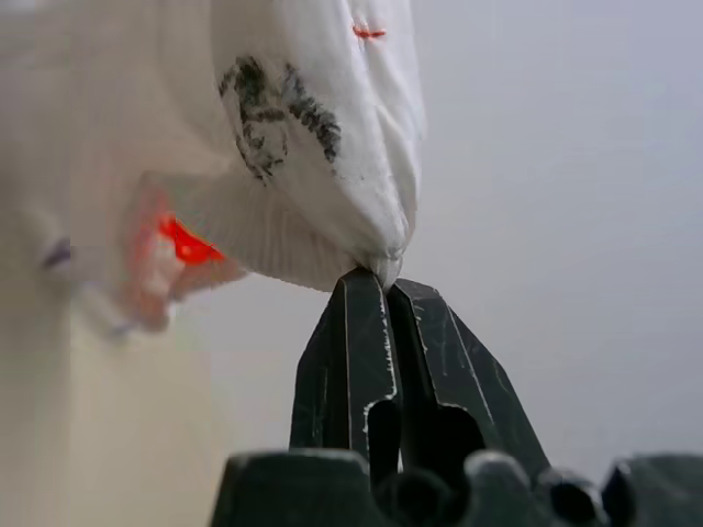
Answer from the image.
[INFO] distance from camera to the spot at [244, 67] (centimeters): 8.2
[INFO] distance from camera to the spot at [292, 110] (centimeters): 7.6
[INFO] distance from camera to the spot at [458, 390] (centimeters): 6.1
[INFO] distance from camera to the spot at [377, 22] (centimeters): 8.1
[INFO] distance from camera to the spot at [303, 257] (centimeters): 10.4
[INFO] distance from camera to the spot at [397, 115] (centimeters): 8.5
